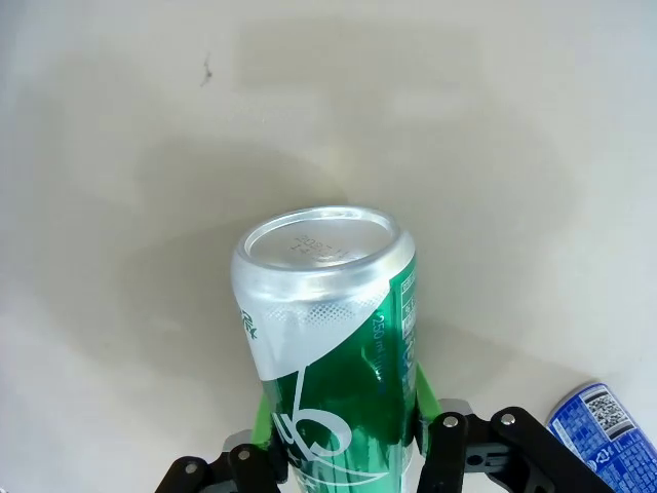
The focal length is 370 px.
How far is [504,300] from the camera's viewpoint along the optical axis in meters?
0.153

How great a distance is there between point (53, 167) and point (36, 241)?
0.105 ft

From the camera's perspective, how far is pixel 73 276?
0.405 ft

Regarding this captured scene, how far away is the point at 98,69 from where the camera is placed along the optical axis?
0.094 meters

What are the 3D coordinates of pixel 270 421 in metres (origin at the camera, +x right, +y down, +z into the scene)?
(-0.016, 0.052, 0.108)

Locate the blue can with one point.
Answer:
(607, 430)

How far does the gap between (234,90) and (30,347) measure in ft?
0.491

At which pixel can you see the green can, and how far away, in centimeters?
(329, 348), 8.6 centimeters

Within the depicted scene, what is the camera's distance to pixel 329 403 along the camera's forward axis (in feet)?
0.300

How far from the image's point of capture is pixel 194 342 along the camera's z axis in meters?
0.142

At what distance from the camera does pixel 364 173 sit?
0.121m

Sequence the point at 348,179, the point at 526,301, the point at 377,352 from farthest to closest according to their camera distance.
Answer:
the point at 526,301 > the point at 348,179 > the point at 377,352

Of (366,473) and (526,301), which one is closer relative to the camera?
(366,473)

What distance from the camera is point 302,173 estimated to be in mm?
117

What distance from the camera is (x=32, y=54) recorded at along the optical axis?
86mm

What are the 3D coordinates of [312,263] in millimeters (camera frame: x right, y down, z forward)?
(-2, 2, 86)

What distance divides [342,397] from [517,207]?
3.97 inches

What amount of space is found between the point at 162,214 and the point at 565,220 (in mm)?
162

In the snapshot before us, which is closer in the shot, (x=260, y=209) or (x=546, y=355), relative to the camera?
(x=260, y=209)
